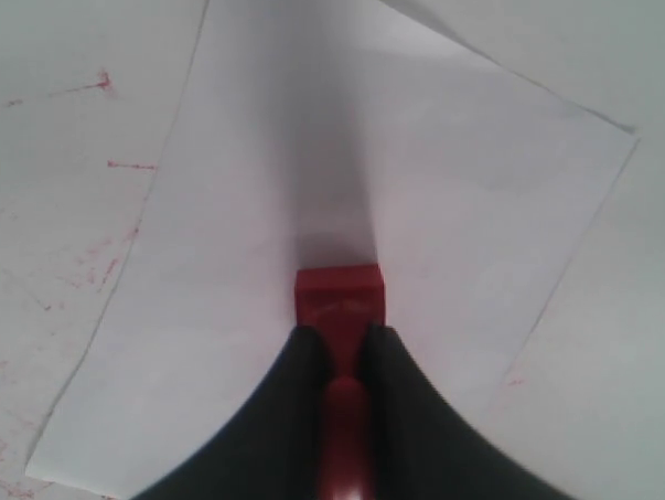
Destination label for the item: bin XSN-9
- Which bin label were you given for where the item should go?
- The item should go to bin XSN-9.
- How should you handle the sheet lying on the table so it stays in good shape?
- Gently, without creasing or tearing it
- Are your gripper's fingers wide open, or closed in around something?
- My gripper's fingers are closed in around an object.
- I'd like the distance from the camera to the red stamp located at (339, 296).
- About 12.0 centimeters from the camera.
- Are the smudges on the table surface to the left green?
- No, the smudges on the left are red or pinkish, not green.
